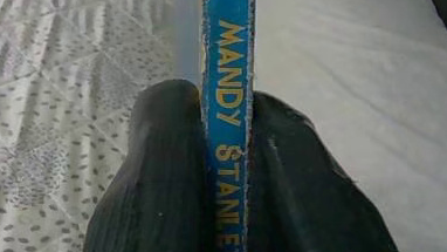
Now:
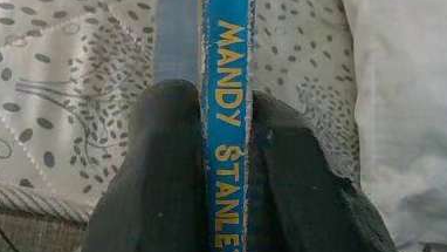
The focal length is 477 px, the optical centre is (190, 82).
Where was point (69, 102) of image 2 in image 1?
out of view
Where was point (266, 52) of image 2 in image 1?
hidden
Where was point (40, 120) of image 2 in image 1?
out of view
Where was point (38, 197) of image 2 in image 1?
out of view
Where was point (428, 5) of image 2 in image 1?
hidden
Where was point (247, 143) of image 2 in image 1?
on the gripper
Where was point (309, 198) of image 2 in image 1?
on the gripper
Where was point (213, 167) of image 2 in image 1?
on the gripper
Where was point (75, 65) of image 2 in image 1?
out of view
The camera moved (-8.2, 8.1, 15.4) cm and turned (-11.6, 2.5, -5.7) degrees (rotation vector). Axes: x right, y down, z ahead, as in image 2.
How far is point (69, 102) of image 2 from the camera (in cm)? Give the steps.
Same point in image 1: out of view, so can't triangulate
Depth by eye ≈ 26.6 cm
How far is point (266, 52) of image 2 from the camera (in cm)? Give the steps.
Same point in image 1: hidden, so can't triangulate
Depth by eye ≈ 36.4 cm
